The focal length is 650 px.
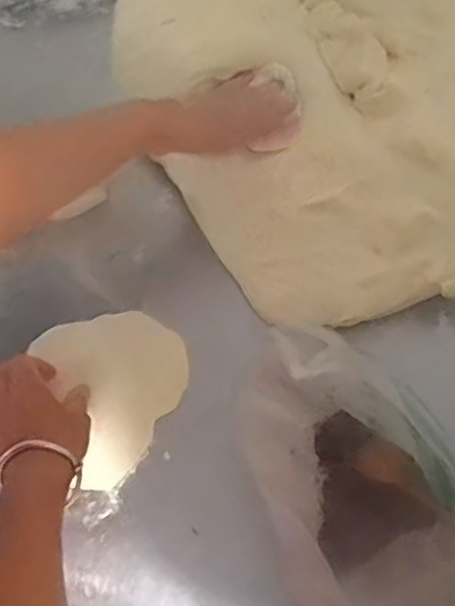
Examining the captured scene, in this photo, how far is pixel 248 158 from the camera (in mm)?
581

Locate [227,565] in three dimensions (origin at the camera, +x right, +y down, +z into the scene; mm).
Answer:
(1, 231, 593)

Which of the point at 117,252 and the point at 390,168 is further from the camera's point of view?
the point at 117,252

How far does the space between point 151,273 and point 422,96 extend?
31.0cm

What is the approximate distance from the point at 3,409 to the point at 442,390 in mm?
394

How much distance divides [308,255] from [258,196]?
71 mm

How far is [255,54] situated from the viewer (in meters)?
0.61

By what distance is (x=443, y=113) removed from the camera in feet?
1.86

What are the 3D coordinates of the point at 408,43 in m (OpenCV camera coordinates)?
(0.169, -0.243, 0.580)

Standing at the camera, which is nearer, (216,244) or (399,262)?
(399,262)

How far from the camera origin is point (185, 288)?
2.110 feet

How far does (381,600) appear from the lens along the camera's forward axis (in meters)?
0.54

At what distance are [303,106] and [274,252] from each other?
0.454 ft

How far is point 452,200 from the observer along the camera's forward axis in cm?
56.5

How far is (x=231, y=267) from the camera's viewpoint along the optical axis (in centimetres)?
62.3

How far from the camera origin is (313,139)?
0.58 m

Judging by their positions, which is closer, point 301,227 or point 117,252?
point 301,227

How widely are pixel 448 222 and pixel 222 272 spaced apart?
0.718 feet

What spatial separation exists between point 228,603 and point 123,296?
296mm

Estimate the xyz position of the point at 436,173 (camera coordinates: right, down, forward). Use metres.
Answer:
(0.187, -0.116, 0.564)

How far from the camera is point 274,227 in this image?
0.59 meters
